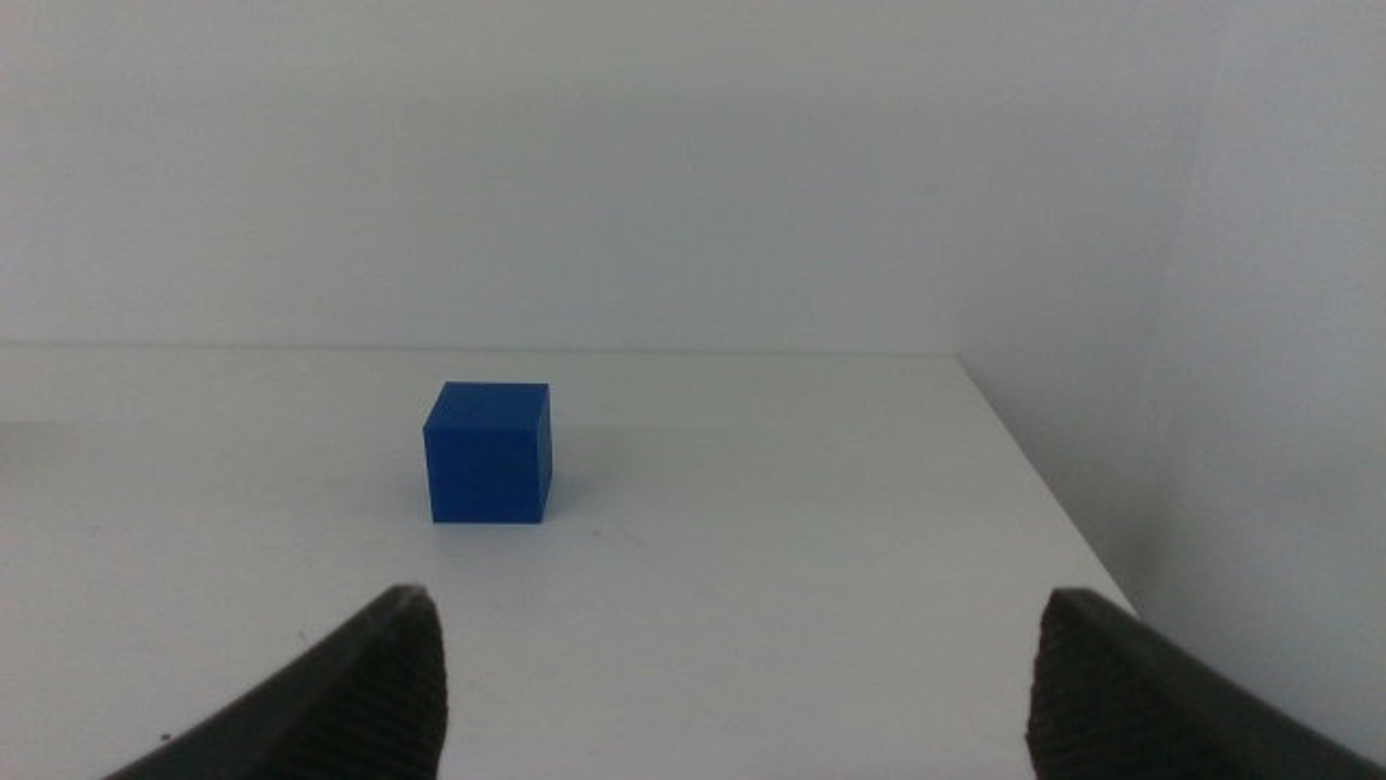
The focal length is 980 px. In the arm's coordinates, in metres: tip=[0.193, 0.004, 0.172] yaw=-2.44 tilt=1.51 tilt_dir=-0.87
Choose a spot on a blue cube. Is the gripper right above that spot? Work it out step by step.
Blue cube: at (486, 451)
Going straight down, the gripper lands: below the image
Error right in the image ≈ -0.095 m
Error up in the image ≈ 0.300 m
Image right, in the arm's axes = (cos(yaw), sin(yaw)) = (cos(-2.44), sin(-2.44)) = (-0.764, -0.645)
Image up, in the arm's axes = (-sin(yaw), cos(yaw)) = (0.645, -0.764)
Move = error right × image right + error up × image up = -0.095 × (-0.764, -0.645) + 0.300 × (0.645, -0.764) = (0.266, -0.168) m
New position = tip + move = (0.193, 0.004) + (0.266, -0.168) = (0.459, -0.164) m
Length of the move = √(0.266² + (-0.168)²) = 0.315 m
Lined up (within 0.02 m)? 0.315 ≥ 0.02, so no
